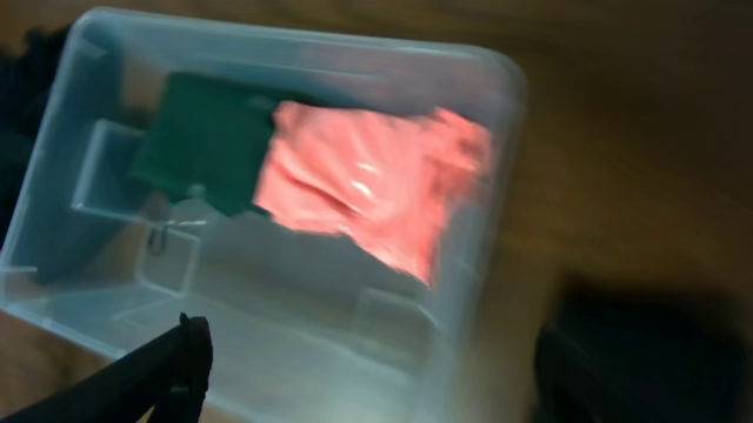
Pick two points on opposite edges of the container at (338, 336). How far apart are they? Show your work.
Physical size ≈ 41.4 cm
Edges: (31, 156), (485, 262)
Apparent size = √((485 − 31)² + (262 − 156)²) = 466 px
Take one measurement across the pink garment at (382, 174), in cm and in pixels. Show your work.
Physical size ≈ 16.5 cm
Edges: (276, 132), (453, 203)
Apparent size = √((453 − 276)² + (203 − 132)²) = 191 px
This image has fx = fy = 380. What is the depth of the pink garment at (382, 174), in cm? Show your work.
Distance = focal length × physical size / apparent size = 380 × 16.5 / 191 = 32.8 cm
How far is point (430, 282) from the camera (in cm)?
34.3
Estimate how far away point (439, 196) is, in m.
0.312
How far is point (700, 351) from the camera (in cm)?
30.5
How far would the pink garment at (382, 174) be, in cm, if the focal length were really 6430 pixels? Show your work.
Distance = focal length × physical size / apparent size = 6430 × 16.5 / 191 = 555.5 cm
